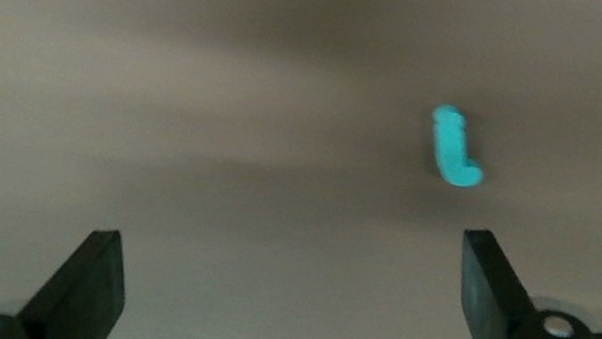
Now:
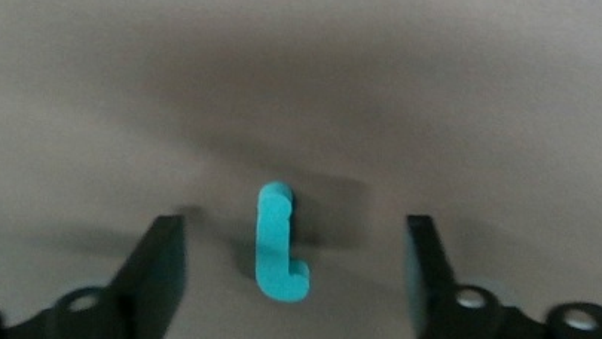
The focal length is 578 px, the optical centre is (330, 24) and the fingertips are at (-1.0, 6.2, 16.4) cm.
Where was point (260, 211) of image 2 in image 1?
[439, 124]
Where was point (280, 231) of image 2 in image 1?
[454, 137]
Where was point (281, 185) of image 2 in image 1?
[452, 106]
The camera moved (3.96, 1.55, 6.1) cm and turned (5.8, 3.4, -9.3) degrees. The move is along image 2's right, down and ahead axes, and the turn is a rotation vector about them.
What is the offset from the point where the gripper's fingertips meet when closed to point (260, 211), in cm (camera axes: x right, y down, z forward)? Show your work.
Same point in image 1: (439, 124)
Lens distortion: small
Corrected for the turn = (439, 124) rotated by (-5.8, -3.4, 9.3) degrees = (384, 198)
Parallax in x = 384 - 260 = 124 px
Pixels from centre = 384 - 330 = 54 px
Depth = (focal length * move right - pixels from centre * move ahead) / parallax = (578 * 3.96 - 54 * 6.1) / 124 = (2288.88 - 329.4) / 124 = 1959.48 / 124 = 15.8 cm
Right of the camera = (x - centre x) * depth / focal length = (260 - 330) * 15.8 / 578 = -1.9 cm
Down from the camera = (y - centre y) * depth / focal length = (211 - 24) * 15.8 / 578 = 5.1 cm
From the fingertips = (right, down, depth) - fingertips = (-1.9, 5.1, 15.8) - (-1.0, 6.2, 16.4) = (-0.9, -1.1, -0.6) cm
Would the fingertips close on that exact spot? maybe
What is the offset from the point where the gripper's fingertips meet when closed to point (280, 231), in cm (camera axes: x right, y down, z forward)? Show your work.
Same point in image 1: (454, 137)
Lens distortion: small
Corrected for the turn = (454, 137) rotated by (-5.8, -3.4, 9.3) degrees = (397, 214)
Parallax in x = 397 - 280 = 117 px
Pixels from centre = 397 - 330 = 67 px
Depth = (focal length * move right - pixels from centre * move ahead) / parallax = (578 * 3.96 - 67 * 6.1) / 117 = (2288.88 - 408.7) / 117 = 1880.18 / 117 = 16.1 cm
Right of the camera = (x - centre x) * depth / focal length = (280 - 330) * 16.1 / 578 = -1.4 cm
Down from the camera = (y - centre y) * depth / focal length = (231 - 24) * 16.1 / 578 = 5.8 cm
From the fingertips = (right, down, depth) - fingertips = (-1.4, 5.8, 16.1) - (-1.0, 6.2, 16.4) = (-0.4, -0.4, -0.3) cm
Would the fingertips close on that exact spot? yes
